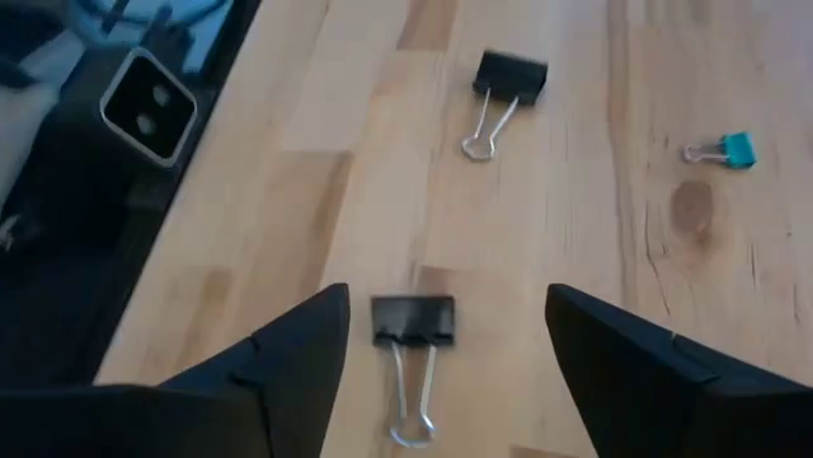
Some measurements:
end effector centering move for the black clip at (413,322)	left by 11 mm and down by 38 mm
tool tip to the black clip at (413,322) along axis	46 mm
